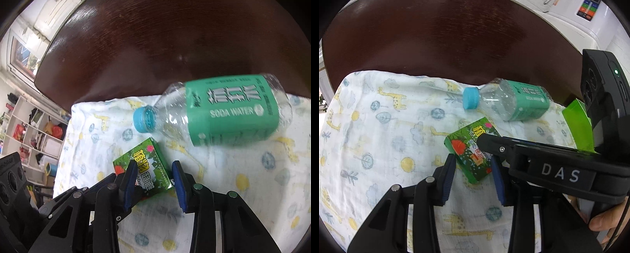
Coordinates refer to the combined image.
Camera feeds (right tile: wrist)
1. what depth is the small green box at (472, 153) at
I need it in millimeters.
Approximately 119 mm
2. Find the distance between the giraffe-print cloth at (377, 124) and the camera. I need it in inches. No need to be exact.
Approximately 5 in
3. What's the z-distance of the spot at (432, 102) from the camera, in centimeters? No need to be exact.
Approximately 16 cm
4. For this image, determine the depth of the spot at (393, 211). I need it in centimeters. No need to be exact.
Approximately 4 cm
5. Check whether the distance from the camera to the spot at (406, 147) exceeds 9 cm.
Yes
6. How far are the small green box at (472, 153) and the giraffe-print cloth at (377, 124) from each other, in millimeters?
Approximately 130 mm
